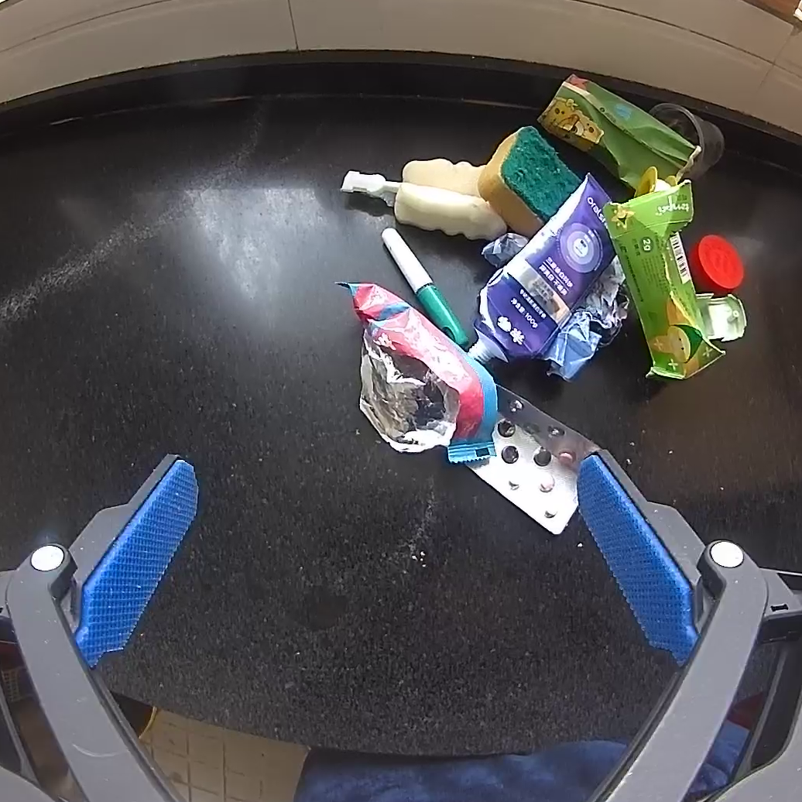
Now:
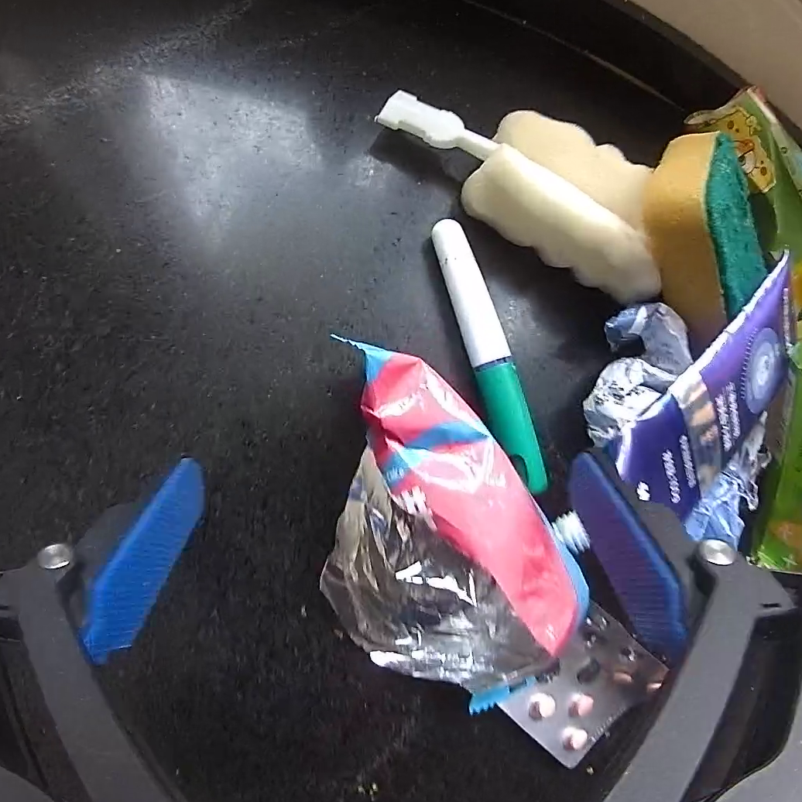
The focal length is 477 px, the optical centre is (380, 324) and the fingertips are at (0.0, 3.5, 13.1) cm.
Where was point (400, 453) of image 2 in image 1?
[374, 323]
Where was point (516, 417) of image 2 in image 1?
[442, 310]
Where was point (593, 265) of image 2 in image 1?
[466, 226]
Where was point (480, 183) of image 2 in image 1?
[397, 206]
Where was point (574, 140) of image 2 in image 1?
[441, 166]
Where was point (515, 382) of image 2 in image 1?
[437, 293]
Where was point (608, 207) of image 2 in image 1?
[465, 194]
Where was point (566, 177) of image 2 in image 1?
[440, 187]
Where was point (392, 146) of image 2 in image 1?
[356, 202]
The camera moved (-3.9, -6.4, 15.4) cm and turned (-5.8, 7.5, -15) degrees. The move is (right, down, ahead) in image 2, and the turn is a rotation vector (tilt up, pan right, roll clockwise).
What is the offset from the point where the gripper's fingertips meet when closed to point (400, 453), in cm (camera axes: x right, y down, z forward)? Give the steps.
In image 1: (374, 323)
Lens distortion: small
Without the rotation = (374, 323) rotated by (5.8, -7.5, 15) degrees = (318, 265)
Disparity in y = 265 - 453 = -188 px
Pixels from centre = 265 - 324 = -59 px
Depth = (focal length * move down - pixels from centre * move ahead) / disparity = (477 * (-6.4) - (-59) * 15.4) / (-188) = (-3052.8 - (-908.6)) / (-188) = -2144.2 / (-188) = 11.4 cm
Right of the camera = (x - centre x) * depth / focal length = (400 - 380) * 11.4 / 477 = 0.5 cm
Down from the camera = (y - centre y) * depth / focal length = (453 - 324) * 11.4 / 477 = 3.1 cm
Offset = (right, down, depth) - fingertips = (0.5, 3.1, 11.4) - (0.0, 3.5, 13.1) = (0.5, -0.4, -1.7) cm
Would the fingertips close on that exact spot? yes
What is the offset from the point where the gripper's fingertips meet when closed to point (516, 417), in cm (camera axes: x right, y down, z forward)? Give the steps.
In image 1: (442, 310)
Lens distortion: small
Without the rotation = (442, 310) rotated by (5.8, -7.5, 15) degrees = (388, 271)
Disparity in y = 271 - 417 = -146 px
Pixels from centre = 271 - 324 = -53 px
Depth = (focal length * move down - pixels from centre * move ahead) / disparity = (477 * (-6.4) - (-53) * 15.4) / (-146) = (-3052.8 - (-816.2)) / (-146) = -2236.6 / (-146) = 15.3 cm
Right of the camera: about 4.6 cm
Down from the camera: about 3.1 cm
Offset = (right, down, depth) - fingertips = (4.6, 3.1, 15.3) - (0.0, 3.5, 13.1) = (4.6, -0.4, 2.2) cm
Would the fingertips close on that exact spot? no
